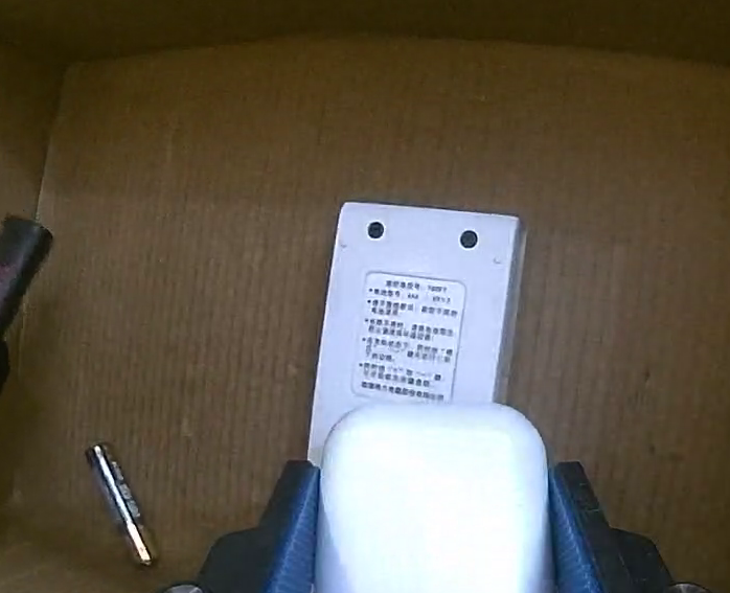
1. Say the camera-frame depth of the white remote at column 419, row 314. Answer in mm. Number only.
147
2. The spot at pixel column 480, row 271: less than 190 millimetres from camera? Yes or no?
Yes.
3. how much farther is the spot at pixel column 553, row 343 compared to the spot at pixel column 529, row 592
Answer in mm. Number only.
59
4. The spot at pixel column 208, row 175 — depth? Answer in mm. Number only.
196
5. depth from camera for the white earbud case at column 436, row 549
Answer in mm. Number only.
99
